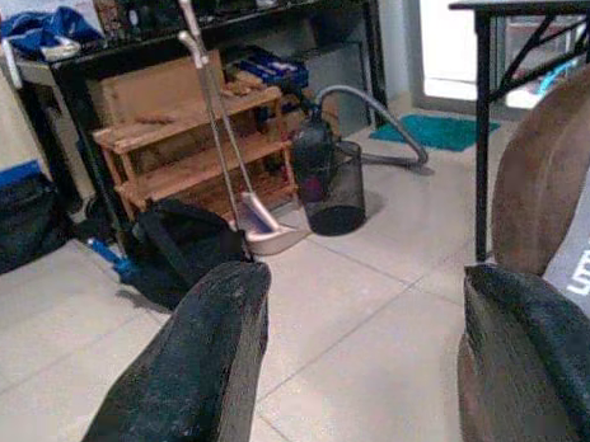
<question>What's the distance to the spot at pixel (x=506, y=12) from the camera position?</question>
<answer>The spot at pixel (x=506, y=12) sits about 105.6 cm away.</answer>
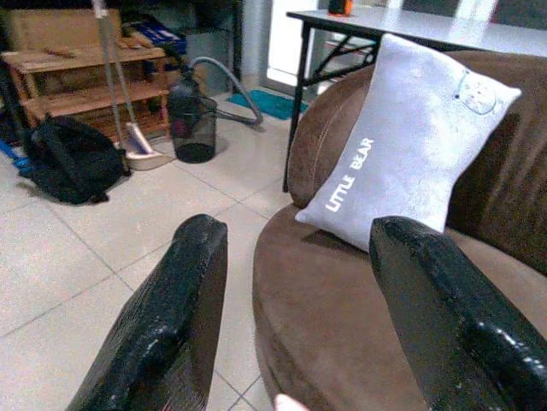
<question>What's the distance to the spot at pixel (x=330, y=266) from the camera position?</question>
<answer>The spot at pixel (x=330, y=266) sits about 62.0 cm away.</answer>
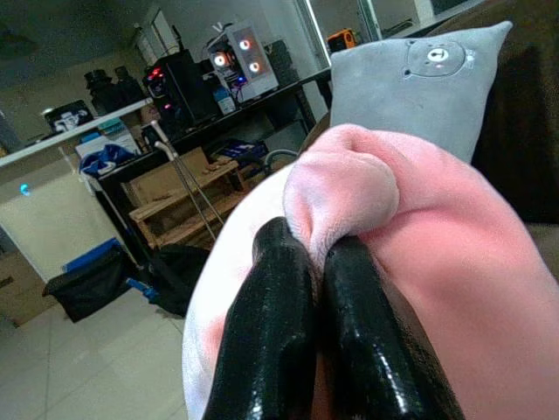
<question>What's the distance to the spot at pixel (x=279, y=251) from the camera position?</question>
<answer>The spot at pixel (x=279, y=251) sits about 7.4 cm away.</answer>
